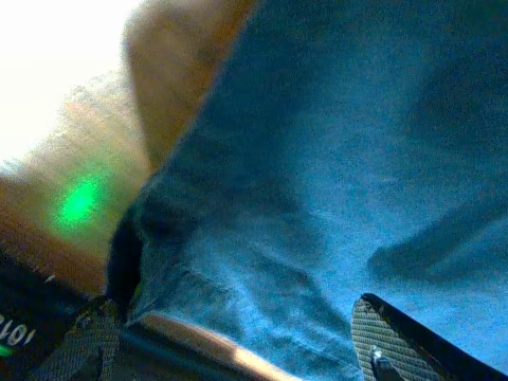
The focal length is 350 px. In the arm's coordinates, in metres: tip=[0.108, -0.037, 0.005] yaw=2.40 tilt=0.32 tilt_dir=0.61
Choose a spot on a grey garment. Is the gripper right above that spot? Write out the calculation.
Grey garment: pixel (363, 176)
Going straight down, the gripper lands at: (237, 257)
Error right in the picture ≈ 0.029 m
Error up in the picture ≈ 0.038 m
Picture right, in the arm's axes = (cos(yaw), sin(yaw)) = (cos(2.40), sin(2.40)) = (-0.737, 0.675)
Picture up, in the arm's axes = (-sin(yaw), cos(yaw)) = (-0.675, -0.737)
Move = error right × picture right + error up × picture up = 0.029 × (-0.737, 0.675) + 0.038 × (-0.675, -0.737) = (-0.047, -0.008) m
Target = tip + move = (0.108, -0.037) + (-0.047, -0.008) = (0.061, -0.045) m
Distance to move = √((-0.047)² + (-0.008)²) = 0.048 m
Lined up (within 0.02 m)? 0.048 ≥ 0.02, so no
